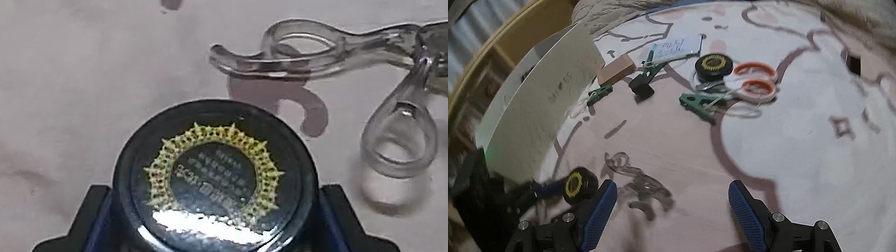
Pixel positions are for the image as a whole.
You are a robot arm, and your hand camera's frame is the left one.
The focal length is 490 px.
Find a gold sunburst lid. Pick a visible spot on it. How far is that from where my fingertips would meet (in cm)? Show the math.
Where the fingertips would meet: at (209, 202), depth ≈ 13.1 cm
Gold sunburst lid: at (214, 180), depth ≈ 10.9 cm
Forward = object depth - fingertip depth = 10.9 - 13.1 = -2.2 cm
Right of the fingertips ≈ 0.1 cm
Down from the fingertips ≈ -1.1 cm
Distance = √(forward² + right² + down²) = √((-2.2)² + 0.1² + (-1.1)²) = 2.5 cm
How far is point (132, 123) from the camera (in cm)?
13.6
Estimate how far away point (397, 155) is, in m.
0.137
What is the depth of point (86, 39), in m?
0.156
